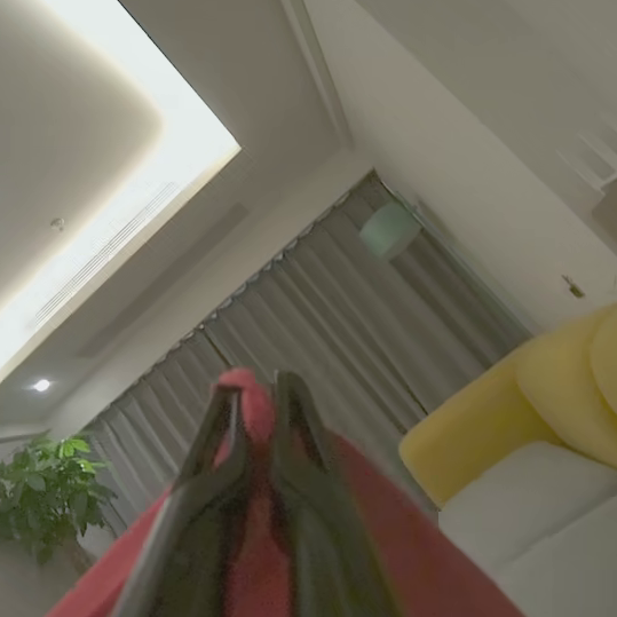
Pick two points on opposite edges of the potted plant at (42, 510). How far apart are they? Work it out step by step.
Actual size ≈ 64.5 cm
Edges: (32, 554), (59, 441)
Apparent size = √((59 - 32)² + (554 - 441)²) = 116 px
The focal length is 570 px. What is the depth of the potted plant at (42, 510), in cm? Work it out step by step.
Depth = focal length × actual size / apparent size = 570 × 64.5 / 116 = 316.9 cm
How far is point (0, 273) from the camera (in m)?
2.879
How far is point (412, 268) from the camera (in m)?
3.492
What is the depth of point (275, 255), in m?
3.714
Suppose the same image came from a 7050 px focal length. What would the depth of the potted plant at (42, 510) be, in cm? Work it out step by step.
Depth = focal length × actual size / apparent size = 7050 × 64.5 / 116 = 3920.0 cm
